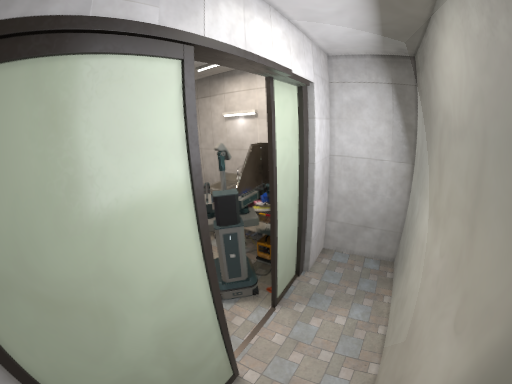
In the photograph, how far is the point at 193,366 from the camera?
2.910ft

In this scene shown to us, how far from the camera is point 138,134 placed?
0.577 metres

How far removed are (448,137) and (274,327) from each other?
2048 mm

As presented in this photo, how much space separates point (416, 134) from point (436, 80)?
3.553 ft

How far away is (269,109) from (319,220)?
63.42 inches

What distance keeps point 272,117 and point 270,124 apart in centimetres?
5.2

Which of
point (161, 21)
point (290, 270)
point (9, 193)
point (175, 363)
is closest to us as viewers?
point (9, 193)

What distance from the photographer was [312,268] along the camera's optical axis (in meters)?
2.623

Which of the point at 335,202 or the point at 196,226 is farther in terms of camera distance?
the point at 335,202

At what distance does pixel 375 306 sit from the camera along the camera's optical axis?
73.34 inches

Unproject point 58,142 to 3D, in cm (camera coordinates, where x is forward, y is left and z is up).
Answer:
(37.5, 48.1, 12.1)

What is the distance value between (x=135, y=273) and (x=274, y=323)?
5.519ft

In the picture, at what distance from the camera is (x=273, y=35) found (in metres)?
1.169

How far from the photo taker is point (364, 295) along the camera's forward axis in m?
2.047

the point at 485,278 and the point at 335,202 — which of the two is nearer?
the point at 485,278

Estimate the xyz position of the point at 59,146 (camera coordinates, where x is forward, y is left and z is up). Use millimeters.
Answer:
(380, 480, 111)

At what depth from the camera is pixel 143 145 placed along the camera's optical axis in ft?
1.964

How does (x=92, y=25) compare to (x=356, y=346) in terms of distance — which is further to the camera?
(x=356, y=346)

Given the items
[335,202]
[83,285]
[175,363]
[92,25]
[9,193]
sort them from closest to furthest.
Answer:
[9,193]
[92,25]
[83,285]
[175,363]
[335,202]

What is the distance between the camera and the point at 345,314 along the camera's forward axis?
184.6cm

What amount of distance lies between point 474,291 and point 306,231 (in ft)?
6.626

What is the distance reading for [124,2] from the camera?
420mm

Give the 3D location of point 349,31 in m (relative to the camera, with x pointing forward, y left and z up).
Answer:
(1.419, -0.800, 1.374)
